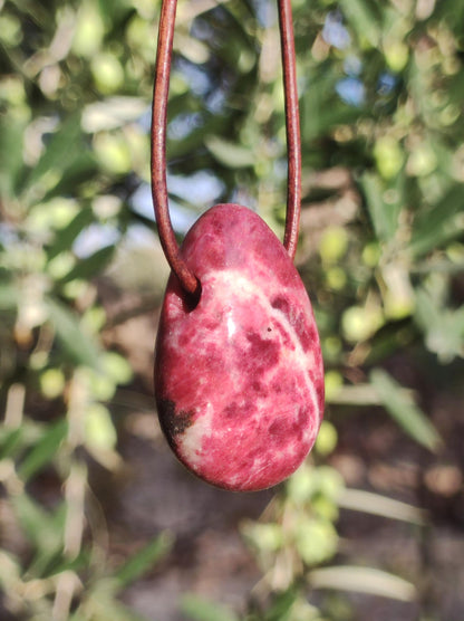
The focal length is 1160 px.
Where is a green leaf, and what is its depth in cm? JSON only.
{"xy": [363, 582], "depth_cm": 45.7}
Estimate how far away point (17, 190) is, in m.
0.338
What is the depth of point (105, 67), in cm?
37.9
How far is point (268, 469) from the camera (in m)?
0.217
